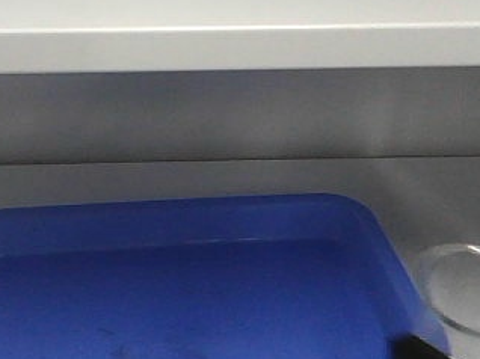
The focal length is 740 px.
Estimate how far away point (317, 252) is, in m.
0.602
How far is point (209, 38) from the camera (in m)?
0.296
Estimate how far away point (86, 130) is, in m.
0.726
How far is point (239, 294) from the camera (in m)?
0.557
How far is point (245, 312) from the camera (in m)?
0.540
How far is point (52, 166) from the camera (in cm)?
73.0
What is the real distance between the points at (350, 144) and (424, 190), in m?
0.087
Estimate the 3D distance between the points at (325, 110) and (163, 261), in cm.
23.7
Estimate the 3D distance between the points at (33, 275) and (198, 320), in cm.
13.4
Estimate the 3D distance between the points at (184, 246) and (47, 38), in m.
0.349
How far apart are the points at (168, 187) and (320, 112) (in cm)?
16.8
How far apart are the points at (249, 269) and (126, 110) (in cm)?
21.4
